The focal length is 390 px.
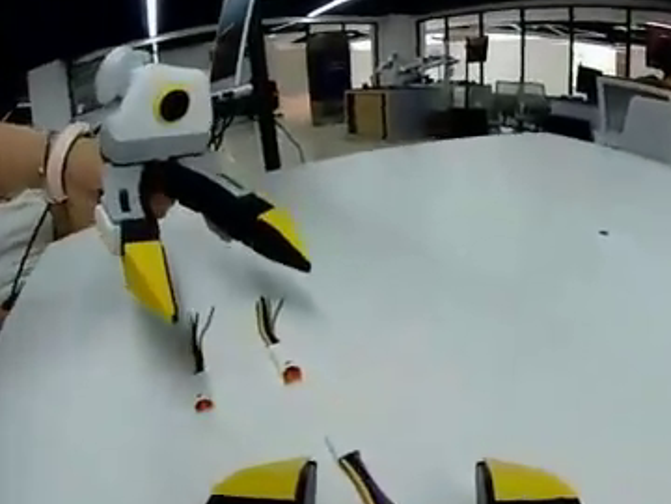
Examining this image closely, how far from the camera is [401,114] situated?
4.340 m

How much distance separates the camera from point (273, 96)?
0.721 m

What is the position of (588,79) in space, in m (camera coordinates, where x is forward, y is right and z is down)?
(3.343, 2.637, -1.979)

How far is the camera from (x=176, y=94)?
0.229 m

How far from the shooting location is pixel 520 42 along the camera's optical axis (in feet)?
14.391

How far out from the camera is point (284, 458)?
15.8 cm

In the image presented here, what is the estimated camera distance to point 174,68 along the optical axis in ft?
0.760

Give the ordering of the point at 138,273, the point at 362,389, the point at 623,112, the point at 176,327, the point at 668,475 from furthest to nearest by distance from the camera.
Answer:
the point at 623,112 > the point at 176,327 > the point at 138,273 > the point at 362,389 > the point at 668,475

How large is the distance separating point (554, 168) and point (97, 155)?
2.107ft

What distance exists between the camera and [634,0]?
297.7cm

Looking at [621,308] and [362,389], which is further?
[621,308]

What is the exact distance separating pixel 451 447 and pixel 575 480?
0.058 m

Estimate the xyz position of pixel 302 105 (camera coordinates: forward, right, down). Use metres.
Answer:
(5.445, -0.510, -2.127)

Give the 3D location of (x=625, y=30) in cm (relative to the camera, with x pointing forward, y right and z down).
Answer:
(324.6, 333.0, -284.7)

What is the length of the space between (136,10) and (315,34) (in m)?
2.648

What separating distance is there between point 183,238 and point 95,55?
19.493 feet

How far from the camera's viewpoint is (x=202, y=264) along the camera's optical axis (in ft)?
1.181

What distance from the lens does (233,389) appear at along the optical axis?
7.96 inches

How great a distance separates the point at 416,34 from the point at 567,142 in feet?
18.840

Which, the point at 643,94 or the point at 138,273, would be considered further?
the point at 643,94

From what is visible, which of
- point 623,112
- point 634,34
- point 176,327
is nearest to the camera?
point 176,327

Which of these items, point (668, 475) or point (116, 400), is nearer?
point (668, 475)

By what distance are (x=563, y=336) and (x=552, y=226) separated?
0.633 feet
